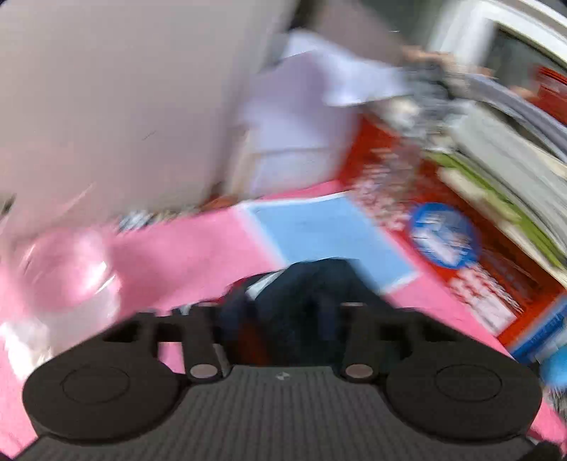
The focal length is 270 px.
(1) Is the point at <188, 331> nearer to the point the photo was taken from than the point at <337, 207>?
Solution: yes
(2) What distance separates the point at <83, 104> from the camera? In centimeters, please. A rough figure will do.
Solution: 14
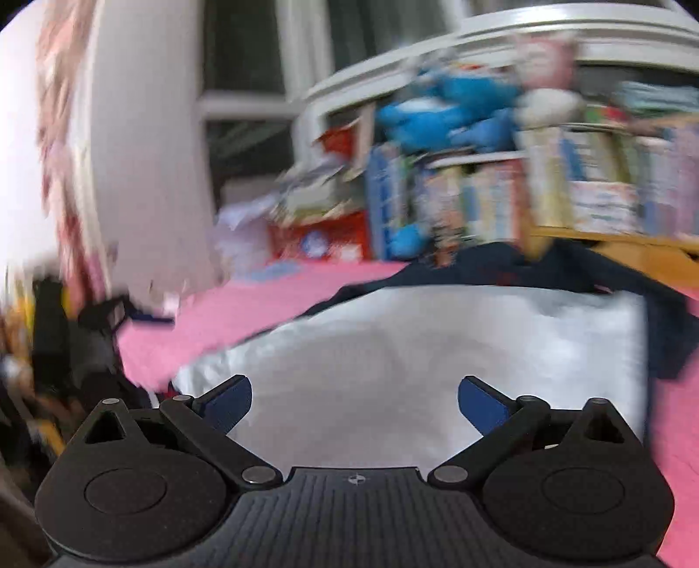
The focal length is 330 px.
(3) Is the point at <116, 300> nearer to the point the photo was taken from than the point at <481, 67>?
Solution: yes
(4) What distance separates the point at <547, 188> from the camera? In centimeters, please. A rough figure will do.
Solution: 55
